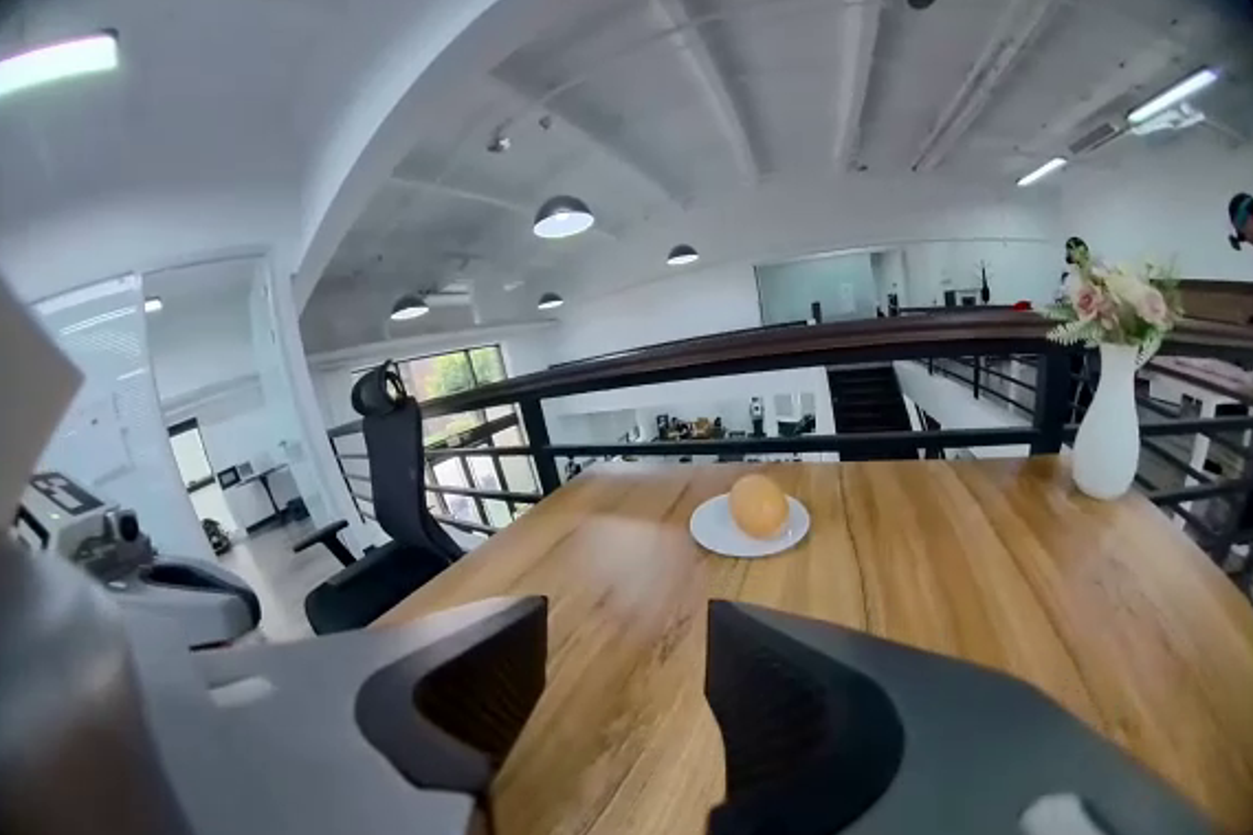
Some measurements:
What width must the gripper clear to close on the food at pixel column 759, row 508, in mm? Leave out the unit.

78

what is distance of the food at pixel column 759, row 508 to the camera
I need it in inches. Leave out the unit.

15.0

